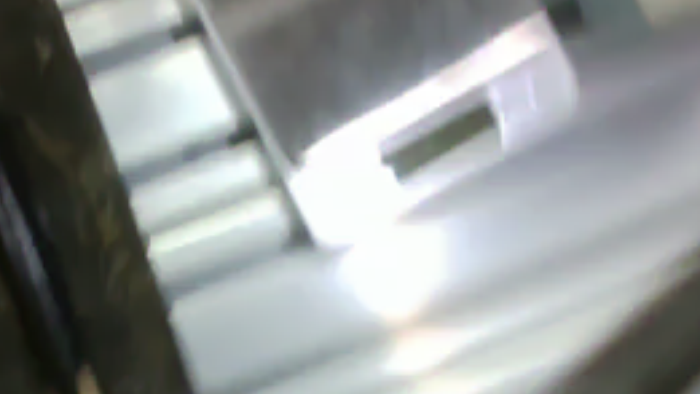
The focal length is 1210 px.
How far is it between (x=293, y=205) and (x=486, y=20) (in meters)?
0.091

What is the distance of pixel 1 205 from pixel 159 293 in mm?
61

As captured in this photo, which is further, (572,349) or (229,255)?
(572,349)

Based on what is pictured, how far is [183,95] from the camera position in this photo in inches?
16.17

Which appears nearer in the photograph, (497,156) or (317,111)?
(317,111)

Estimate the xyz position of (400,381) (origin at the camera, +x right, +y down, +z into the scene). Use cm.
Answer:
(1.8, 6.4, 42.4)

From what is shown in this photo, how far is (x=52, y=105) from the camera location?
15.65 inches

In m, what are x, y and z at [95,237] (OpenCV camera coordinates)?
(-0.085, 0.013, 0.398)

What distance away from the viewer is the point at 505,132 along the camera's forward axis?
1.436 ft

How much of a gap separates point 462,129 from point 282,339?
9.5 cm

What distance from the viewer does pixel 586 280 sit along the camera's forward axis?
44.5 cm

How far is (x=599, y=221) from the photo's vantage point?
1.467 ft

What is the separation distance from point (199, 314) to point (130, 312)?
2.4 centimetres

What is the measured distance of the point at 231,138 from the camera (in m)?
0.414

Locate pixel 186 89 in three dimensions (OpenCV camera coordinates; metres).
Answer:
(-0.056, -0.037, 0.411)

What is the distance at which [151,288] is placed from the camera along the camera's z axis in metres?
0.402

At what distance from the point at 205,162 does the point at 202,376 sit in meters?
0.073

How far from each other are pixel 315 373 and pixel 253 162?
0.076 meters

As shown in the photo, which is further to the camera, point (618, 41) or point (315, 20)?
point (618, 41)

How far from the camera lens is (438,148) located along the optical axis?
1.393 feet

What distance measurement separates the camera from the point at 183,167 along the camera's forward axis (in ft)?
1.342
